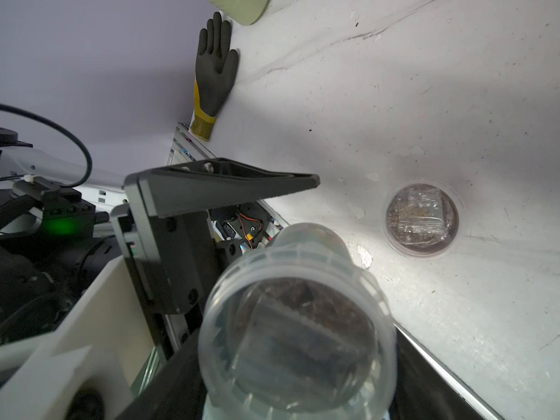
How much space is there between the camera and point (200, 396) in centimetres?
8.4

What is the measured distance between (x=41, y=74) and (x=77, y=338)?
1.933 feet

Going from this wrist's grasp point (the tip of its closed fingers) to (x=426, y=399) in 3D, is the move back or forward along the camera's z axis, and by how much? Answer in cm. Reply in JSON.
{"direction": "back", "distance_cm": 3.0}

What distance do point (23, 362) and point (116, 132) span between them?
24.85 inches

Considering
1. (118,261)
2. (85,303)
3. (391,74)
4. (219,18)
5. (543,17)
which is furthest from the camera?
(219,18)

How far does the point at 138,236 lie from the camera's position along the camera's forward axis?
121mm

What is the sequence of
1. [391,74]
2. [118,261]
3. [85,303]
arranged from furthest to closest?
[391,74] → [118,261] → [85,303]

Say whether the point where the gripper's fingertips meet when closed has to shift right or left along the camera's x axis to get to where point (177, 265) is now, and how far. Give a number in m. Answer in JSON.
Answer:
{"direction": "left", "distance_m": 0.060}

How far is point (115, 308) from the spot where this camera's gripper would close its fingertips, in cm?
8.3

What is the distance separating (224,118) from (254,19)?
177mm

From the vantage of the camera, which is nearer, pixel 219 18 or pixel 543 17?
pixel 543 17

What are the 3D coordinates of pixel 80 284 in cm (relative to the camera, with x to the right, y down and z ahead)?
(-12.8, 4.5, 16.0)

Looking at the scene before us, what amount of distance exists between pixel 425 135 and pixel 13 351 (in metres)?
0.32

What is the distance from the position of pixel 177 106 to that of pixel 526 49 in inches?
25.81

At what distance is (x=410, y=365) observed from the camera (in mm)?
72

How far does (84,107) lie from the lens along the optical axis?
20.55 inches

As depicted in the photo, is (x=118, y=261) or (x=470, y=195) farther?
(x=470, y=195)

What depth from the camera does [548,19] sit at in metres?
0.19

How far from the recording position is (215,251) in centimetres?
16.3

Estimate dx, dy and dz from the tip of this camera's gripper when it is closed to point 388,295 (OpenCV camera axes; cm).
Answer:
(12.6, 4.8, 18.5)

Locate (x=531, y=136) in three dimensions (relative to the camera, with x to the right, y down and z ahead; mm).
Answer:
(225, -61, 195)

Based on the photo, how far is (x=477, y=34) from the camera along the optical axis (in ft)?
0.72

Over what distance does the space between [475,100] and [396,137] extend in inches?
3.08

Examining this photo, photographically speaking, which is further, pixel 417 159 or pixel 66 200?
pixel 417 159

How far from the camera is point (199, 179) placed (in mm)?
113

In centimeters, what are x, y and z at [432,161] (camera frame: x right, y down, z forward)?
(16.8, -5.0, 24.8)

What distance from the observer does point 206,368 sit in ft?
0.27
